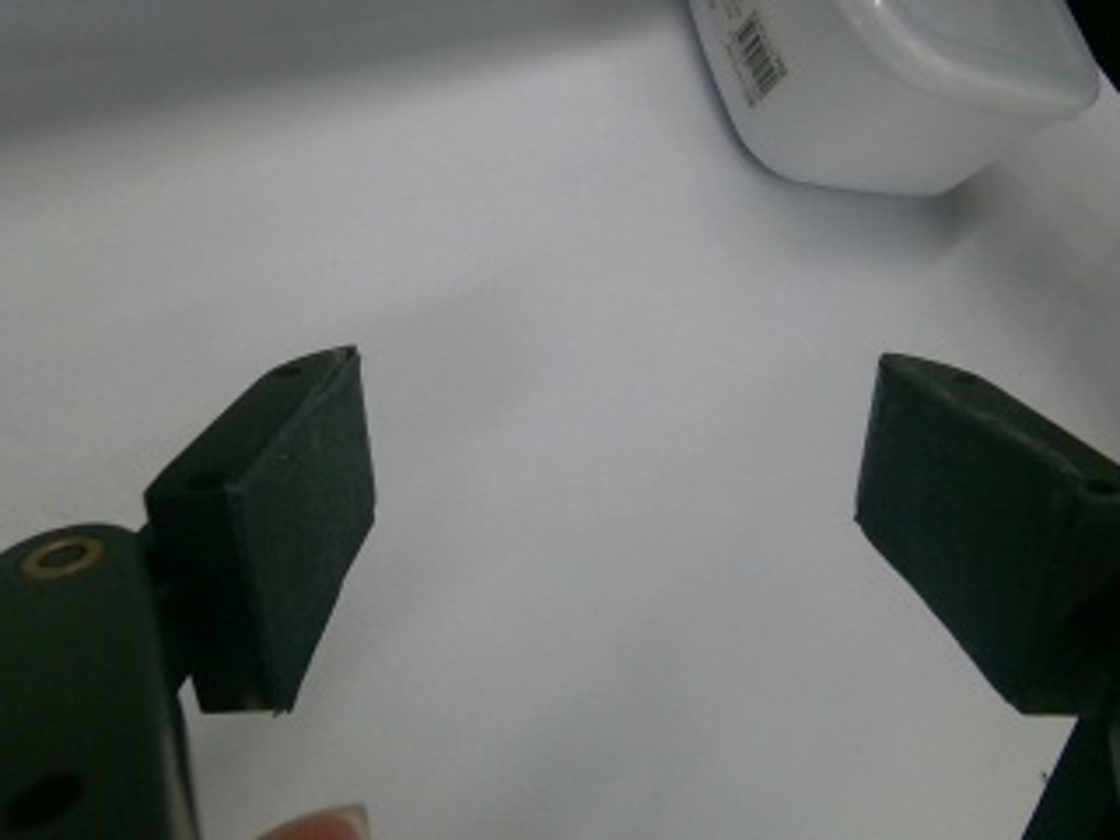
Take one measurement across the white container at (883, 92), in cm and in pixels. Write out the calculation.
Real size: about 12.2 cm
Edge pixels: (726, 98), (1093, 98)
Size in pixels = 1093 - 726 = 367 px
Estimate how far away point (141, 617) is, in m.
0.063
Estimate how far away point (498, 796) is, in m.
0.150
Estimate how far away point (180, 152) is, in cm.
16.7
